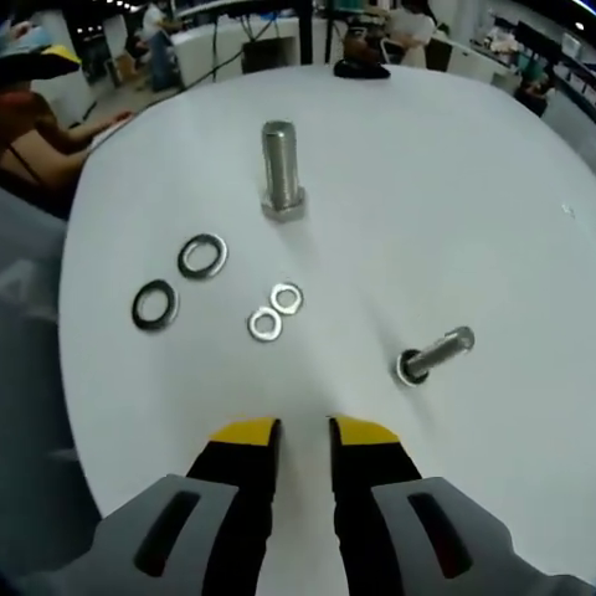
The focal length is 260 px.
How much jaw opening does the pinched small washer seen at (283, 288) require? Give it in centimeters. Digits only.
1.9
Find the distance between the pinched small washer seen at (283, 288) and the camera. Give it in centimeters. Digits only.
15.6
